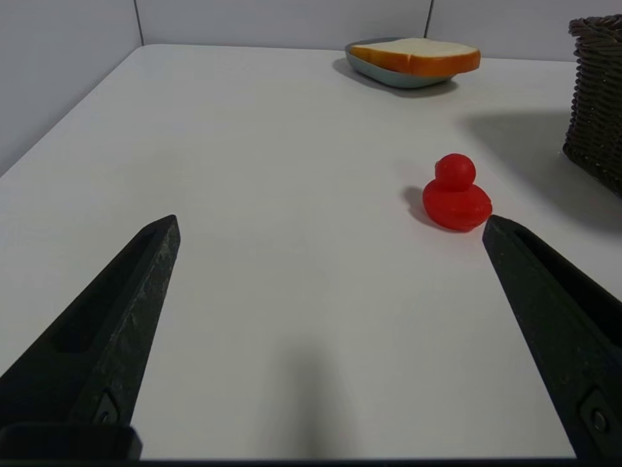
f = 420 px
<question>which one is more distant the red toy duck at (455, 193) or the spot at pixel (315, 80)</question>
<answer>spot at pixel (315, 80)</answer>
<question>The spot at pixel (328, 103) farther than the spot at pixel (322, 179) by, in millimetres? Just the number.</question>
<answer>107</answer>
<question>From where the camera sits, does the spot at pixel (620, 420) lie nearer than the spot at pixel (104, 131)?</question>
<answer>Yes</answer>
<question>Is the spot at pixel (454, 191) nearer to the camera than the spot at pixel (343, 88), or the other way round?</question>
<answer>spot at pixel (454, 191)</answer>
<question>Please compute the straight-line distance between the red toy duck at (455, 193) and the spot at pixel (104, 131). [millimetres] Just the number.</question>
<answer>321</answer>
